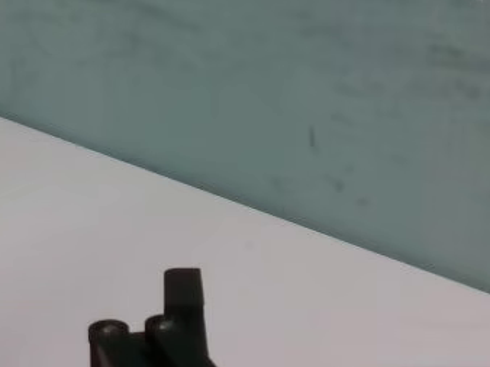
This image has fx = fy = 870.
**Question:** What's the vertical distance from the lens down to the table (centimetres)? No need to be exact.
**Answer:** It's 20 cm up.

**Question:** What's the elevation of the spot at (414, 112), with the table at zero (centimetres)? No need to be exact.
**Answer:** Its height is 7 cm.

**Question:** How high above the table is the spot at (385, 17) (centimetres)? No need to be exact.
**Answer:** It's 11 cm up.

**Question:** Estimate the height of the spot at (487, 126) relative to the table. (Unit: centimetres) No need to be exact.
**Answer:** It's 7 cm up.

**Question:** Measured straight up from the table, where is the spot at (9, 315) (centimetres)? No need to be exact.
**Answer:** Its height is 0 cm.

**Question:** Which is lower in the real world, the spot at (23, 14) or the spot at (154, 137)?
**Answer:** It's the spot at (154, 137).

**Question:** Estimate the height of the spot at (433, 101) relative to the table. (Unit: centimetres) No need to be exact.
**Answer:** It's 8 cm up.

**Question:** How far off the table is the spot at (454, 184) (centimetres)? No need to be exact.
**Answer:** It's 4 cm up.

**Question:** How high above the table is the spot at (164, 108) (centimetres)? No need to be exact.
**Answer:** It's 4 cm up.

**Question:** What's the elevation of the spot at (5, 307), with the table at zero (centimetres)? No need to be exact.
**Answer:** Its height is 0 cm.

